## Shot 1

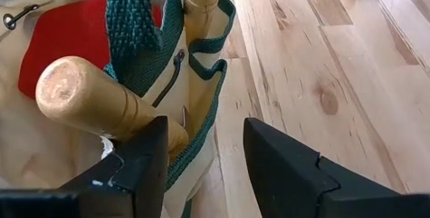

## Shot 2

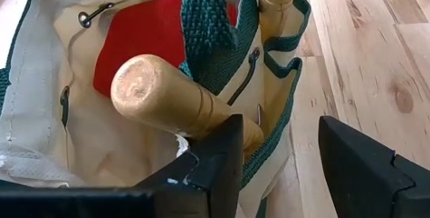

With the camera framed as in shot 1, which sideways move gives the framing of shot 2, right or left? left
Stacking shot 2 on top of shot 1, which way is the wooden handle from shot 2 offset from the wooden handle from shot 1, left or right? right
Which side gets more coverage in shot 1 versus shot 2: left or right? right
